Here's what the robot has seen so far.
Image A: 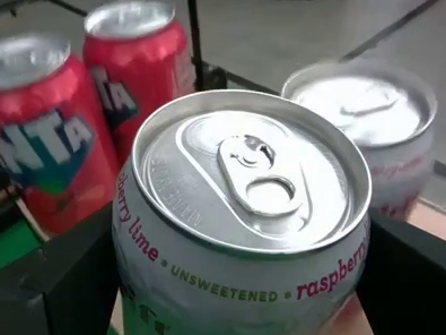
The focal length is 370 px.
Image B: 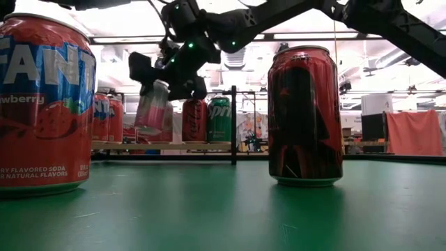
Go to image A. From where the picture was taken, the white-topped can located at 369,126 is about 12.8 centimetres away.
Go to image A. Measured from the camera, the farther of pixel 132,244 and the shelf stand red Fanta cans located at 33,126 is the shelf stand red Fanta cans located at 33,126.
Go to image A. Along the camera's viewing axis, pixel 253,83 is 199.7 centimetres out.
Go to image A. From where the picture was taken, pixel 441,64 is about 202.1 centimetres away.
